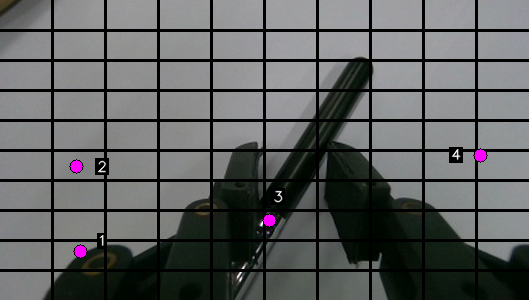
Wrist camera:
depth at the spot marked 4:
11.3 cm.
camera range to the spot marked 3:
9.4 cm.
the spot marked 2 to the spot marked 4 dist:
17.2 cm.
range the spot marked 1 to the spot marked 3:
7.9 cm.
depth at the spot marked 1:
10.8 cm.
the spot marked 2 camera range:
11.5 cm.
